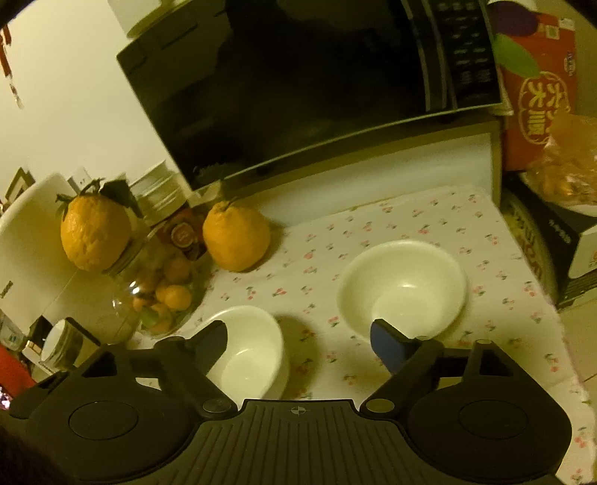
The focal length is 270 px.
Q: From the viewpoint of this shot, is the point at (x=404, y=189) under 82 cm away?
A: yes
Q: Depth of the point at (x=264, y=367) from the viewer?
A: ~26.5 cm
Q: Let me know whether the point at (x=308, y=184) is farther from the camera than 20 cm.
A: yes
